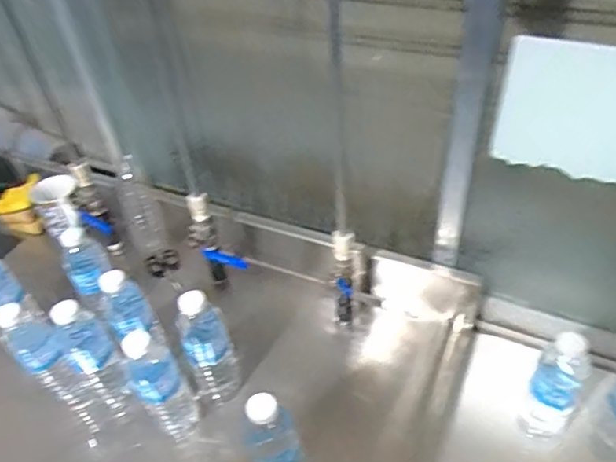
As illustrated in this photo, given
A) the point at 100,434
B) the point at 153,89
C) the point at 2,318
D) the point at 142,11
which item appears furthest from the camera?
the point at 153,89

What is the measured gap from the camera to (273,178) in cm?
101.5

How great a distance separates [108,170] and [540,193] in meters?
0.84

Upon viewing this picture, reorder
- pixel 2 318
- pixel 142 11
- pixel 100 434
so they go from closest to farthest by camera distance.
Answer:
pixel 2 318, pixel 100 434, pixel 142 11

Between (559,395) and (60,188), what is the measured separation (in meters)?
0.95

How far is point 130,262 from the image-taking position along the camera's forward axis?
3.313 feet

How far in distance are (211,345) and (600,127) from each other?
543mm

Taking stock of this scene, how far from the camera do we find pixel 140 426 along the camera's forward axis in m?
0.76

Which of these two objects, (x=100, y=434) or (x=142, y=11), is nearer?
(x=100, y=434)

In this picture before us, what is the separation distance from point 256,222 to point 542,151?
19.47 inches

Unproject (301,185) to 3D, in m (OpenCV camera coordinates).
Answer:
(-0.013, -0.087, 1.001)

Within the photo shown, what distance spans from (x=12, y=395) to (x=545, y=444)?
2.770 feet

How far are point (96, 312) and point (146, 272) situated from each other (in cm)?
22.6

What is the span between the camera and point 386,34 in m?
0.86

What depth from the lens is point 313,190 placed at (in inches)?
39.02

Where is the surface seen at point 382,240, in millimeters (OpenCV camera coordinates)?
(131, 17, 936)

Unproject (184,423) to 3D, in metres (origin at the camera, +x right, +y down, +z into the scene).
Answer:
(-0.174, 0.271, 0.740)

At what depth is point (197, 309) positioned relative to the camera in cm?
66.9

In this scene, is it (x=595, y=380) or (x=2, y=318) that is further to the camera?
(x=595, y=380)

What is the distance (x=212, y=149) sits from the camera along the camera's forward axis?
100.1cm

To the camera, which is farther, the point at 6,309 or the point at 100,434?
the point at 100,434

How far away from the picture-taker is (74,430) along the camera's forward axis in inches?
29.53

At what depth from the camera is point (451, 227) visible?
78.7 centimetres
